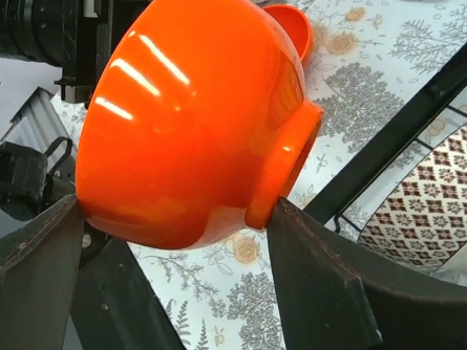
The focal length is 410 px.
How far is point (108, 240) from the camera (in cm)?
55.0
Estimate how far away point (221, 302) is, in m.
0.42
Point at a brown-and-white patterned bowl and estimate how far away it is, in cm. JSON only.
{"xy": [447, 217], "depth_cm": 23.8}
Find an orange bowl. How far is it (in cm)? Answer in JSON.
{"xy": [203, 123], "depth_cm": 11.6}
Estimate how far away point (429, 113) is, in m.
0.33
